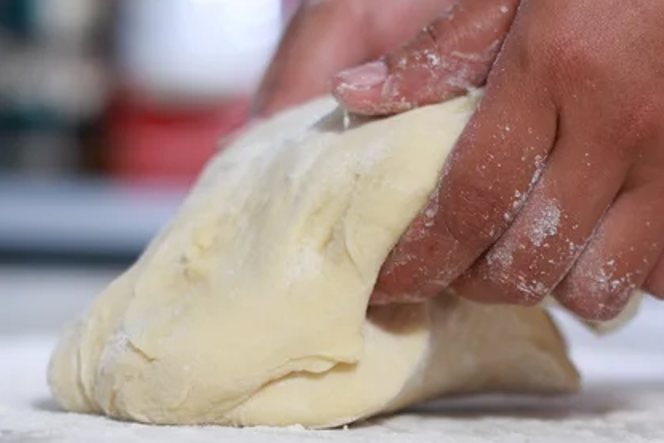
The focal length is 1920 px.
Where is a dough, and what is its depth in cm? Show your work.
Pixel: (298, 293)
Edges: (58, 346), (543, 312)
Size in pixels = sqrt((543 - 58)**2 + (346 - 312)**2) = 486 px
Actual size ~ 12.5 cm
Depth = focal length * actual size / size in pixels = 1920 * 12.5 / 486 = 49.4 cm
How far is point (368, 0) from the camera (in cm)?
62.4
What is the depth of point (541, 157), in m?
0.475
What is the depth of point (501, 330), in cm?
53.6
